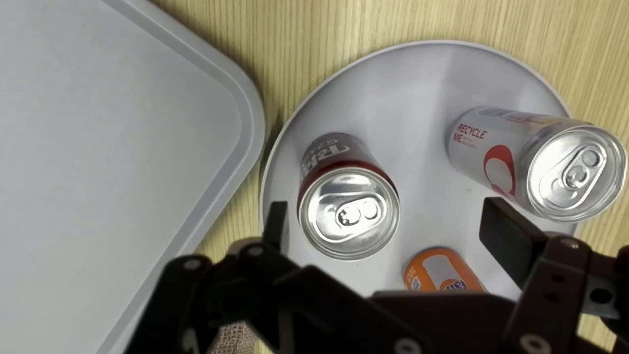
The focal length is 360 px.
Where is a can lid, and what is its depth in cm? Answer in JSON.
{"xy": [350, 202], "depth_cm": 18.9}
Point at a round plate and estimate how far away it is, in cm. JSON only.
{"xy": [391, 101], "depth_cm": 27.8}
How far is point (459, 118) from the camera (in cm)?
28.5
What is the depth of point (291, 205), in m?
0.296
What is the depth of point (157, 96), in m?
0.270
